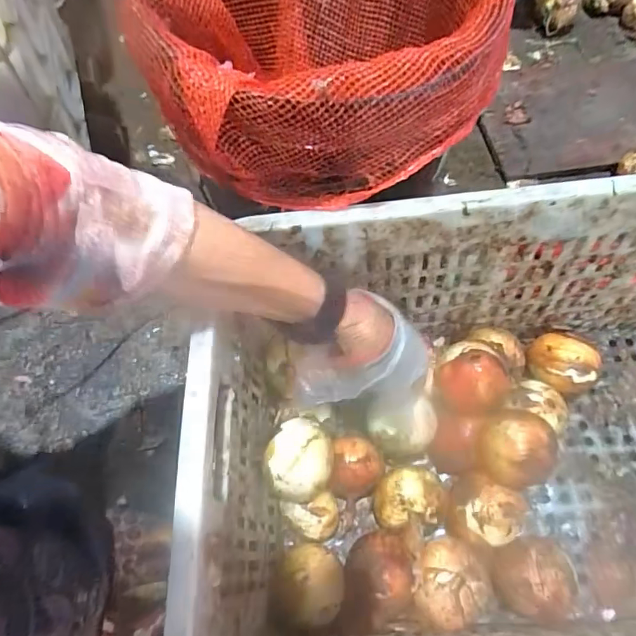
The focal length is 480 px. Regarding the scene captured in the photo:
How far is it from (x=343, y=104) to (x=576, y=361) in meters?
0.386

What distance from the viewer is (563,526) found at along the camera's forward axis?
0.508m

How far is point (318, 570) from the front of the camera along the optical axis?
462 millimetres

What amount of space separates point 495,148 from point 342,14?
480 mm

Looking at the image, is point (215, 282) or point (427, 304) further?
point (427, 304)

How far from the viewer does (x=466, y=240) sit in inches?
16.85

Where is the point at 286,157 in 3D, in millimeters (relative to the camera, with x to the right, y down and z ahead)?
(-24, -121, 366)

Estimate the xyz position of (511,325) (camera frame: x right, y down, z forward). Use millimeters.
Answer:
(229, 10, 559)

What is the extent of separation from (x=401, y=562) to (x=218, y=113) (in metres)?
0.436

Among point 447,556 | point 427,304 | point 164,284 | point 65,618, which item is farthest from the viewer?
point 427,304

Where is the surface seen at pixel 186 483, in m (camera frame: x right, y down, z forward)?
(-0.093, 0.118, 0.333)

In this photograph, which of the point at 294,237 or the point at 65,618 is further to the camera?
the point at 294,237

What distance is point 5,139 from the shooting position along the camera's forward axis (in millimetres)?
220

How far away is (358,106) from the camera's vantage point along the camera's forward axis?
0.337 m

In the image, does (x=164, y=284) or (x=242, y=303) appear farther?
(x=242, y=303)

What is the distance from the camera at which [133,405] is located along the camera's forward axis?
0.608 metres

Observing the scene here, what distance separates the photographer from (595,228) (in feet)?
1.390

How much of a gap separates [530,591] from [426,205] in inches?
14.29

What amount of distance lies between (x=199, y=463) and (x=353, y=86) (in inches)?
11.31

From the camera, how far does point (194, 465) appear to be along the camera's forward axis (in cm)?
34.2

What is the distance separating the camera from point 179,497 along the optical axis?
32.8cm

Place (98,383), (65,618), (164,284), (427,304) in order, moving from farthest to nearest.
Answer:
(98,383), (427,304), (164,284), (65,618)

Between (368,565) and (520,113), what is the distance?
30.44 inches
